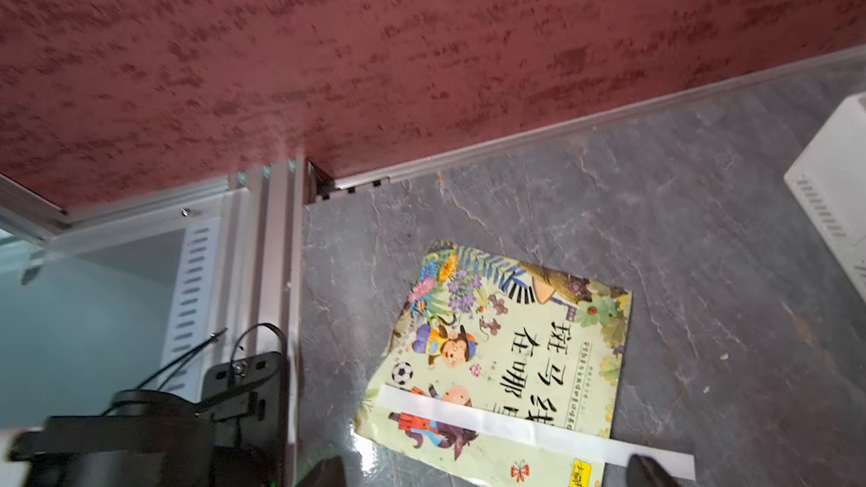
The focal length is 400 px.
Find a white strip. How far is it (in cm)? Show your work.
Pixel: (534, 429)
Endpoints: (378, 397), (694, 470)
Apparent size = √((694 − 378)² + (470 − 397)²) = 324 px
True size ≈ 23.2 cm
Depth = focal length × true size ÷ apparent size = 400 × 23.2 ÷ 324 = 28.6 cm
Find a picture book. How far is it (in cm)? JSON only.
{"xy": [508, 374], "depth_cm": 31.6}
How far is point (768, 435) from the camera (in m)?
0.279
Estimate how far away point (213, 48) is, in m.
0.345
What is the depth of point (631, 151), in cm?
40.1
